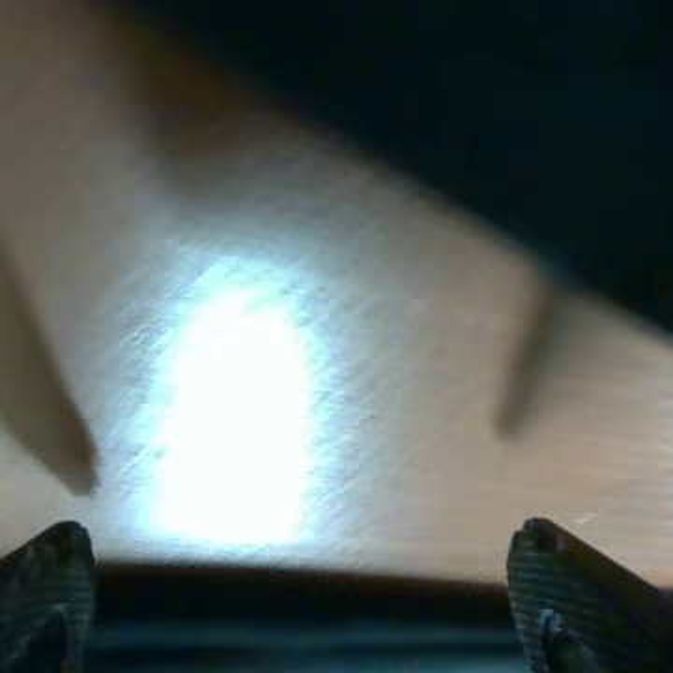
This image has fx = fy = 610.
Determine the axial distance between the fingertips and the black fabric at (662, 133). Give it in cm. Estimated 1.0 centimeters.
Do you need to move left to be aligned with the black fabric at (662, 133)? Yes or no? No.
